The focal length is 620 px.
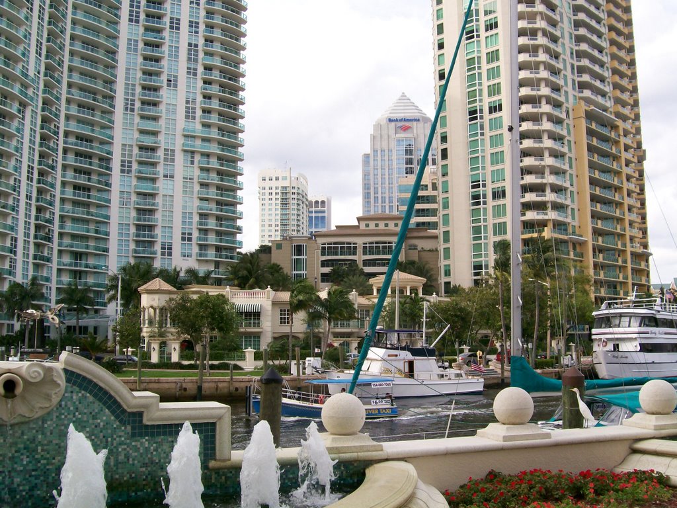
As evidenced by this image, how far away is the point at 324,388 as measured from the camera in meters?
35.5

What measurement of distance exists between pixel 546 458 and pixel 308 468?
3.93 meters

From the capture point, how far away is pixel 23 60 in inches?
3145

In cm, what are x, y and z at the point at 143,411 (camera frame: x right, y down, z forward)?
(-261, 211, 837)

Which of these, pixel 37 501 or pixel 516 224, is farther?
pixel 516 224

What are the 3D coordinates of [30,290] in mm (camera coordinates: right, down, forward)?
(-35956, 4210, 73000)

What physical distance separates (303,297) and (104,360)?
1684cm

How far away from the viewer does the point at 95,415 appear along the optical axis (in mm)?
8141

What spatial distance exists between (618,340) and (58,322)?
128 feet

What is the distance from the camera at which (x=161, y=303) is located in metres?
58.4

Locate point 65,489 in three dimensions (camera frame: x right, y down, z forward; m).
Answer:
(-3.22, 2.78, 7.38)

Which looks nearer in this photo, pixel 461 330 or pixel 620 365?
pixel 620 365

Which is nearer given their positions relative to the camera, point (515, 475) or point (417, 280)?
point (515, 475)

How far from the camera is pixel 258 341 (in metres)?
62.2

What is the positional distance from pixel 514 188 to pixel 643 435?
27.2 ft

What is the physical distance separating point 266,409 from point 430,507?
14.5 ft

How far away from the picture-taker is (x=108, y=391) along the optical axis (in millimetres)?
8219

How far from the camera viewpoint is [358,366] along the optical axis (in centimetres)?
1270

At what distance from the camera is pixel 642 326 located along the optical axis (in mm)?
44719

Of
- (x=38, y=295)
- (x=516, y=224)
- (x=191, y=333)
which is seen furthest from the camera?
(x=38, y=295)

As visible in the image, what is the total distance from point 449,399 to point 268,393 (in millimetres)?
30827

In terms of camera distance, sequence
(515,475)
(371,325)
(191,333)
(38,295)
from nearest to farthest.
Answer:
(515,475), (371,325), (191,333), (38,295)

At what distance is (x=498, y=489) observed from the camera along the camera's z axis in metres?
8.55
